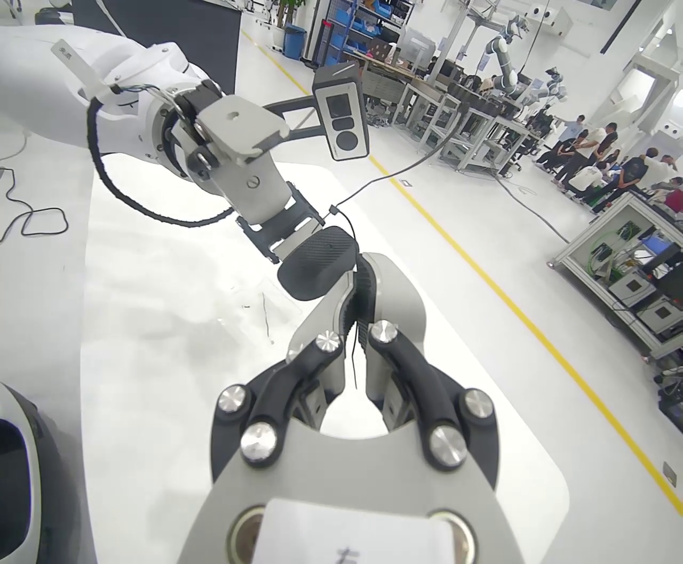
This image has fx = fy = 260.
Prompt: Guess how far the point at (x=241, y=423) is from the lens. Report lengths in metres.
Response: Relative to the camera, the point at (x=241, y=423) sits at a depth of 0.065 m.

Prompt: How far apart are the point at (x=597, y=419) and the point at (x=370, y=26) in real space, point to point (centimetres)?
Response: Going straight from the point at (x=597, y=419) to the point at (x=370, y=26) covers 562.4 cm.

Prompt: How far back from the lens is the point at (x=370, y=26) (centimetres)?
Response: The distance from the camera to the point at (x=370, y=26) is 399.4 cm.

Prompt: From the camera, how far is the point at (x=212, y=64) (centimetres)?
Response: The camera sees the point at (x=212, y=64) at a depth of 140.4 cm.

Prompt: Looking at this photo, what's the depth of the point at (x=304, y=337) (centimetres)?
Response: From the lens, the point at (x=304, y=337) is about 8.9 cm away.

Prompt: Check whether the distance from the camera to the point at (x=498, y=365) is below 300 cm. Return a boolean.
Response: True

